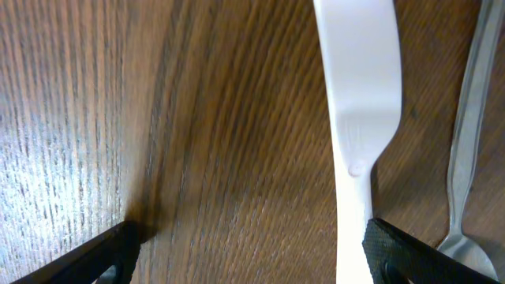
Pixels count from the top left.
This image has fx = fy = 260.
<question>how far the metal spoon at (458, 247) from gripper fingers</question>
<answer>Around 0.097 m.</answer>
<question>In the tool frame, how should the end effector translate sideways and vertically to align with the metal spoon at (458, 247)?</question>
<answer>0.094 m right and 0.021 m down.</answer>
